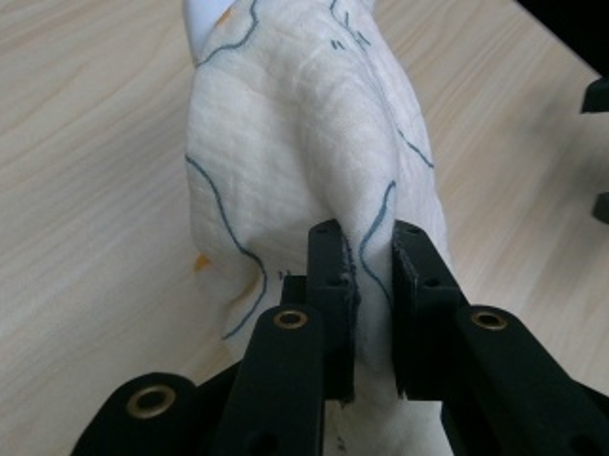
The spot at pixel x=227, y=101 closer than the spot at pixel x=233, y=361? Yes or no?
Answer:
yes
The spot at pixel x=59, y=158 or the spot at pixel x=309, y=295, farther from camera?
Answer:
The spot at pixel x=59, y=158 is the more distant one.
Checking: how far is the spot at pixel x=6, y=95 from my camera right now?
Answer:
The spot at pixel x=6, y=95 sits about 8.1 inches away.
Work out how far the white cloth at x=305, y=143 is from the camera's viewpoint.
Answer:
Roughly 4.0 inches from the viewpoint.
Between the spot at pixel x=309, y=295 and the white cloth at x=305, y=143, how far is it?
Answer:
Around 1.6 inches.
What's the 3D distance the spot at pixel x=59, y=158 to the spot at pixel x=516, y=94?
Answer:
approx 11.8 inches
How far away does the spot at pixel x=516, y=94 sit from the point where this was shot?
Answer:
Depth: 11.8 inches.
